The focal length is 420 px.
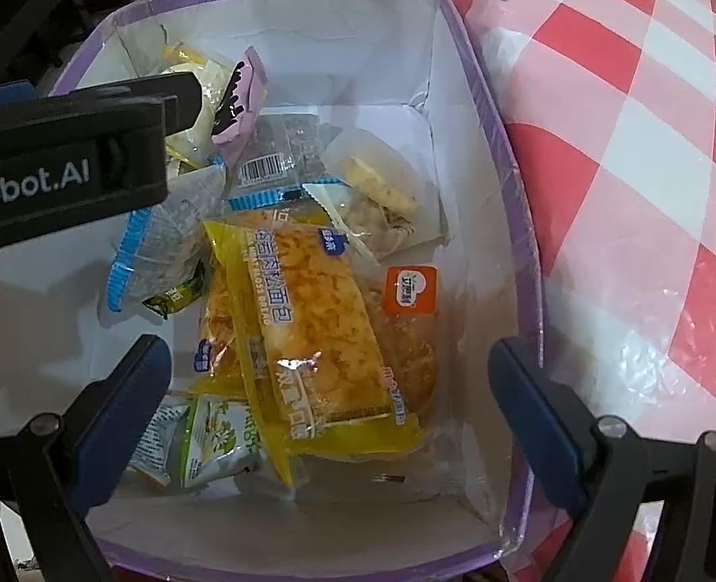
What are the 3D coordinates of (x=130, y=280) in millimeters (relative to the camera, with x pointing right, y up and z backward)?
(-119, 2, -197)

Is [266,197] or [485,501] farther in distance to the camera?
[266,197]

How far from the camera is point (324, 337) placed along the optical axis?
173 millimetres

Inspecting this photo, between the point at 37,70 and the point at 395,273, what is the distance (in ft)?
5.966

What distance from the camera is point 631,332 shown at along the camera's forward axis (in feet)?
0.380

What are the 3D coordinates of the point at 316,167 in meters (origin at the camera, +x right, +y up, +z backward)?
(-0.025, 0.075, -0.245)

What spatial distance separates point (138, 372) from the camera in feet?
0.290

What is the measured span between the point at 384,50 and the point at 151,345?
0.253 metres

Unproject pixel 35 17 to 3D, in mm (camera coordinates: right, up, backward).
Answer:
(-1012, 810, -790)

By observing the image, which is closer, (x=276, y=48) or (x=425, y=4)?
(x=425, y=4)

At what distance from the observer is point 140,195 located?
63 mm

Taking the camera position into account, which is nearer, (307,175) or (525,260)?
(525,260)

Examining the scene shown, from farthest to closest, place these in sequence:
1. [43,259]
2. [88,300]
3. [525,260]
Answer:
[88,300], [43,259], [525,260]

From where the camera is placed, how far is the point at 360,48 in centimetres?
25.6

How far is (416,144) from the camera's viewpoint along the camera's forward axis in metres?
0.290

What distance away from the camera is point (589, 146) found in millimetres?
140

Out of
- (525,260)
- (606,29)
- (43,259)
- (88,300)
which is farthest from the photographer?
(88,300)

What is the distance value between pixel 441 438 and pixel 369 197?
143 millimetres

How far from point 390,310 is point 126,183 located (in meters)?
0.154

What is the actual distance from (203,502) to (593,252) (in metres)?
0.222

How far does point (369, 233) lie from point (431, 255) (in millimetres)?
43

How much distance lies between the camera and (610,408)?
0.361ft

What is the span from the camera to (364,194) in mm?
243
